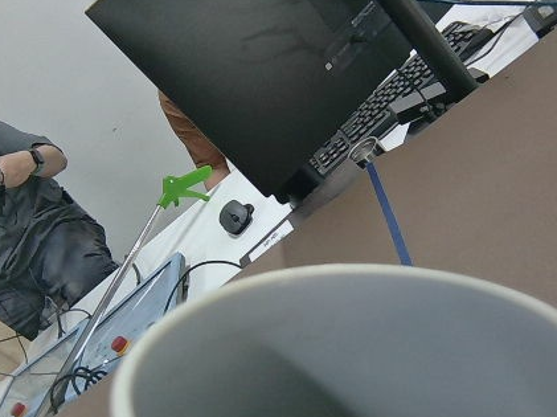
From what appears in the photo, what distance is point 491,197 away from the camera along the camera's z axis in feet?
1.774

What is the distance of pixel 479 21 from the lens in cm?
103.9

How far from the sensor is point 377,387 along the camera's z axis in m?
0.139

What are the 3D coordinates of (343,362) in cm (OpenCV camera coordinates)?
(1.5, 3.5, 13.9)

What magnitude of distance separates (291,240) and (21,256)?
142.9cm

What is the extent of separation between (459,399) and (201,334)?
0.192 ft

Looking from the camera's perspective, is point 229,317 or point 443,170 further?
point 443,170

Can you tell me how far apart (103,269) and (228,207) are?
0.679 meters

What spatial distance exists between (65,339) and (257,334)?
138.2 cm

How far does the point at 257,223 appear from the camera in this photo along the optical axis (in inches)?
45.79

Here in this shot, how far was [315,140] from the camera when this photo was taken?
826 millimetres

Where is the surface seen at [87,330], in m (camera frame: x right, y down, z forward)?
(-0.390, 0.250, 1.263)

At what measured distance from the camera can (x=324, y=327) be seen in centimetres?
13.7

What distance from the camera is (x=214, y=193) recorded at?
4.824 feet

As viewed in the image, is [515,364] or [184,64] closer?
[515,364]

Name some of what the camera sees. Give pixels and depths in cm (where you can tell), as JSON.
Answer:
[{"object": "keyboard", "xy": [388, 117]}, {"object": "black monitor", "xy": [277, 25], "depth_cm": 76.6}]

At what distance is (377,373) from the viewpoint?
0.454 ft

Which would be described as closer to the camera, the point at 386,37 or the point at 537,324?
the point at 537,324
